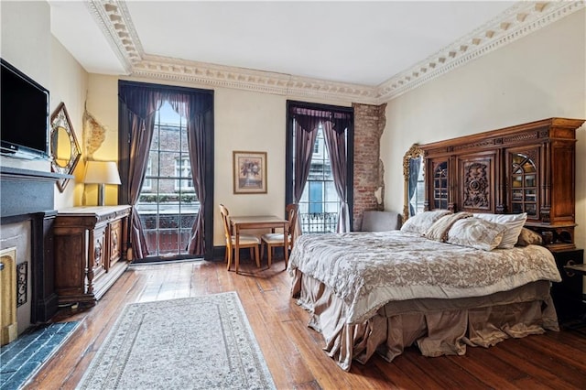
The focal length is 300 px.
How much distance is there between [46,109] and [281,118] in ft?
12.0

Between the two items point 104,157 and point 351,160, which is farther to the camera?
point 351,160

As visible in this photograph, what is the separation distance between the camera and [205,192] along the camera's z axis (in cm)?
531

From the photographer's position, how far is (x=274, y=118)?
573cm

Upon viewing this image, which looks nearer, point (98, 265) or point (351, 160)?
point (98, 265)

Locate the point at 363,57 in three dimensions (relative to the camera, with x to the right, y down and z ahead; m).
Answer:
(1.10, -2.17, 4.77)

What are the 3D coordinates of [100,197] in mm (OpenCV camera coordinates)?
(-2971, 35, 4668)

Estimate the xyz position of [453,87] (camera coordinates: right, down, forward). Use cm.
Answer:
(246, -165, 464)

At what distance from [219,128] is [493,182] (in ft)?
14.0

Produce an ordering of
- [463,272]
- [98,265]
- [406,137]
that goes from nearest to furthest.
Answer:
1. [463,272]
2. [98,265]
3. [406,137]

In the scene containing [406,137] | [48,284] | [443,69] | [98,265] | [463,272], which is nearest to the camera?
[463,272]

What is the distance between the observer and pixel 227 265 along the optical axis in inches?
195

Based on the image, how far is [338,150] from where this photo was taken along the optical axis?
6.11 metres

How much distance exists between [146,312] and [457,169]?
4258 mm

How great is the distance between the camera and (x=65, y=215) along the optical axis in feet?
10.5

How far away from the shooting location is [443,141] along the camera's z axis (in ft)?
14.4

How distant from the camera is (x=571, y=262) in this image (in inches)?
118

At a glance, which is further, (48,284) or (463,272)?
(48,284)

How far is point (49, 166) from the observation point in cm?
329

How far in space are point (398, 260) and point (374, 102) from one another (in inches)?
183

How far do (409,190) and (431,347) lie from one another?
3.54m

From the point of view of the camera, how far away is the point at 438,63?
15.6ft

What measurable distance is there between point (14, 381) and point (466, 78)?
5.80 meters
